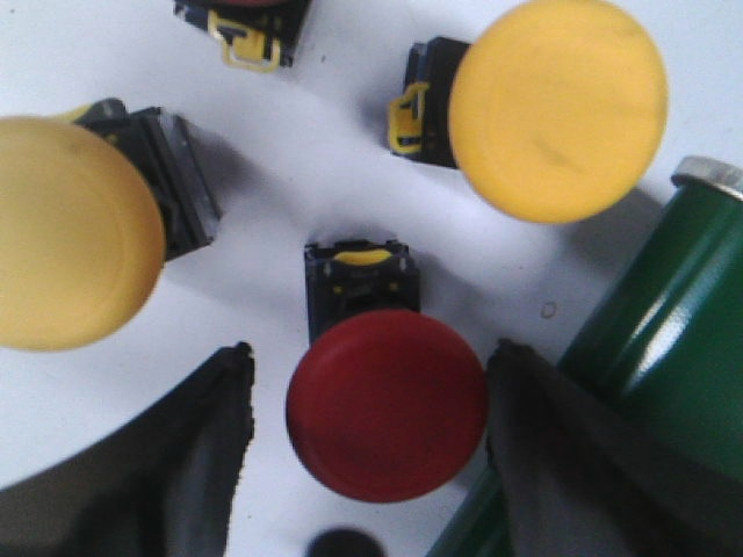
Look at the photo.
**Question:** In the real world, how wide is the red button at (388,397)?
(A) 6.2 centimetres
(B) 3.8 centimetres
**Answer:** B

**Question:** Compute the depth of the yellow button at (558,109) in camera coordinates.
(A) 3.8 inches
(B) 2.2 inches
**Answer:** A

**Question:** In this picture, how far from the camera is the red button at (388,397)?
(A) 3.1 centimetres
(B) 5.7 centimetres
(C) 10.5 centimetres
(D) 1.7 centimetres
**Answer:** C

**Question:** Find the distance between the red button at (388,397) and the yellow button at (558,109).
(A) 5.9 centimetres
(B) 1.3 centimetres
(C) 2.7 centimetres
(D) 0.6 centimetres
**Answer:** A

